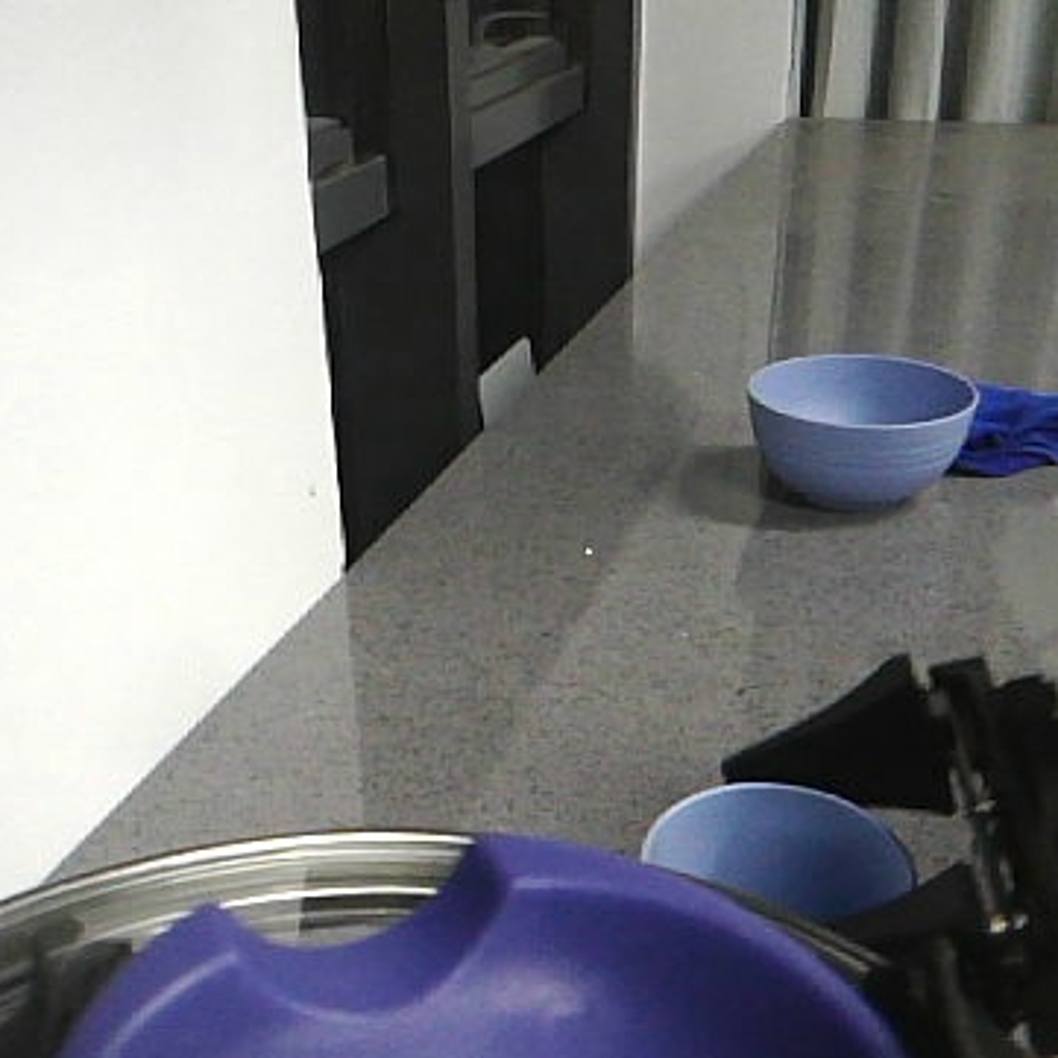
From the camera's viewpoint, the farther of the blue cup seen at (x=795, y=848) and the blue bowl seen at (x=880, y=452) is the blue bowl.
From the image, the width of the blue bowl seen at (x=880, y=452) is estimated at 5.1 inches.
